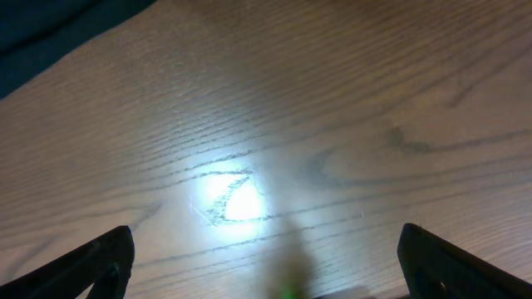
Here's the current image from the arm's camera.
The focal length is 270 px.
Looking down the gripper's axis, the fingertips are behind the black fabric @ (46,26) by 13.3 cm.
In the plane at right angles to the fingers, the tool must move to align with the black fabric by 15.3 cm to the left and 7.1 cm up.
